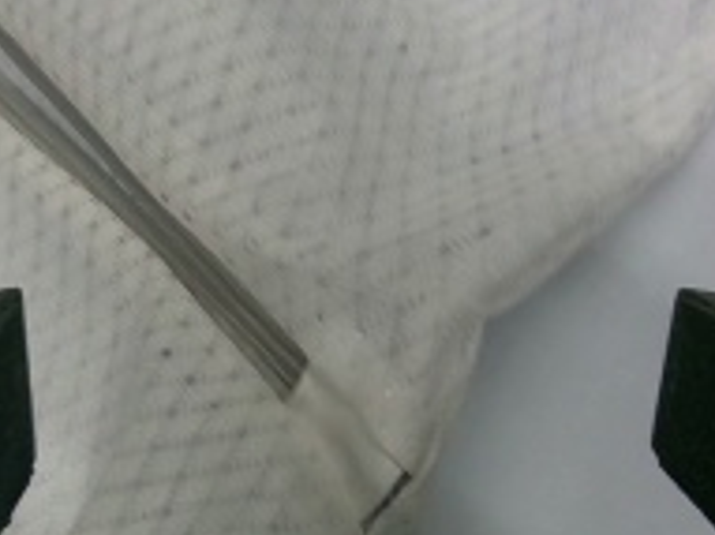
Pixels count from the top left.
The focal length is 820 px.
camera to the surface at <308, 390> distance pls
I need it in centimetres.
14.8 cm
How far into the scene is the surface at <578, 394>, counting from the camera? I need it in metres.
0.158 m
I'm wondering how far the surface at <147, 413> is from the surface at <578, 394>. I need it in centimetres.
8.1 cm
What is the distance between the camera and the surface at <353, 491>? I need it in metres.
0.147 m
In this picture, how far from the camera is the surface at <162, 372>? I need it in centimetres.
14.8 cm
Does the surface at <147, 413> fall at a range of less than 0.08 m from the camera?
nope
